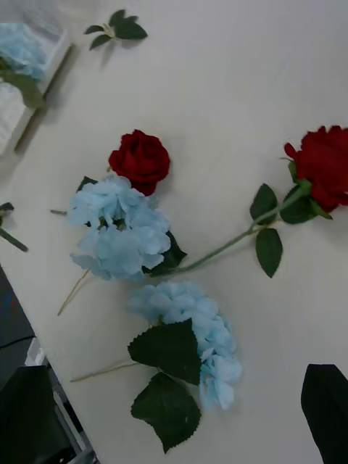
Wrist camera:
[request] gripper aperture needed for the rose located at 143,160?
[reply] 8.0 centimeters
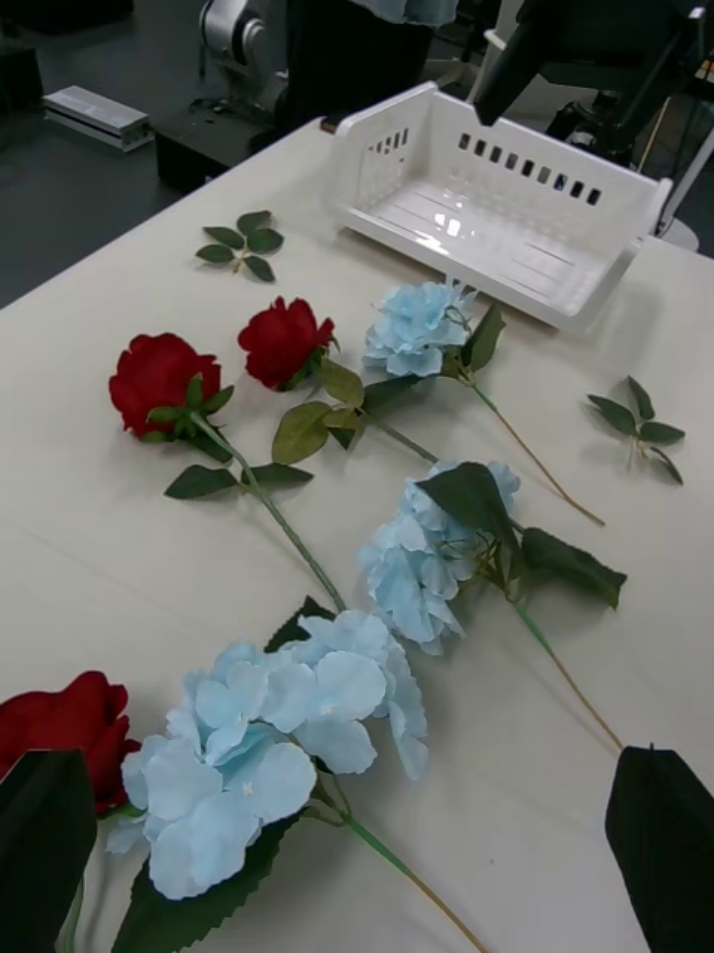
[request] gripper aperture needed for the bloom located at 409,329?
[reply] 7.9 centimeters
